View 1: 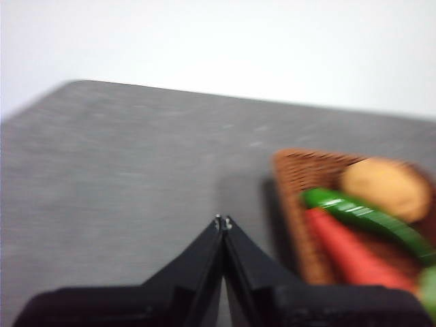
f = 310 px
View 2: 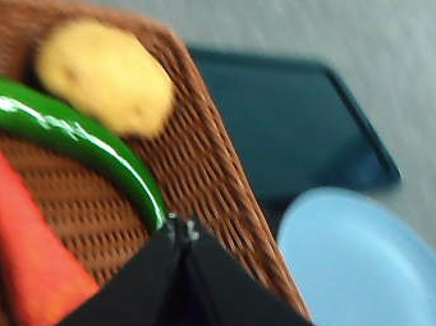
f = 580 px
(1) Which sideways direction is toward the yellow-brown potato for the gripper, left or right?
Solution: Left.
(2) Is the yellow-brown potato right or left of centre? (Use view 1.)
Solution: Right.
